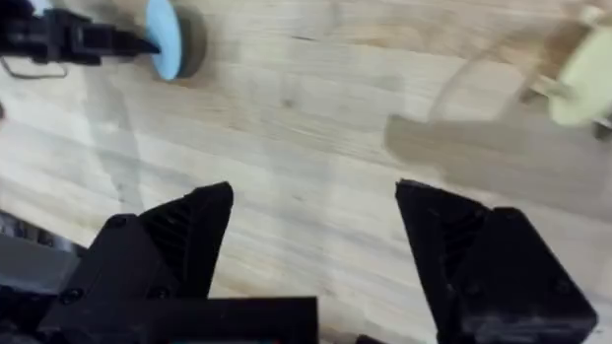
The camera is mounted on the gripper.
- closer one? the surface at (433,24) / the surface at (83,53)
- That's the surface at (433,24).
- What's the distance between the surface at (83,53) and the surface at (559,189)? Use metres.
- Estimated: 0.598 m.
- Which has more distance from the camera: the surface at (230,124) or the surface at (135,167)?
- Farther: the surface at (135,167)
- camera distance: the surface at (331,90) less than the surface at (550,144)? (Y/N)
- N
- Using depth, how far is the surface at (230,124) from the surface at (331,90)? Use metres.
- ~0.164 m
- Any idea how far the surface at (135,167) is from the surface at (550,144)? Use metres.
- Close to 0.601 m.
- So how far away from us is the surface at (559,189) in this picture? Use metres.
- 0.370 m from the camera.
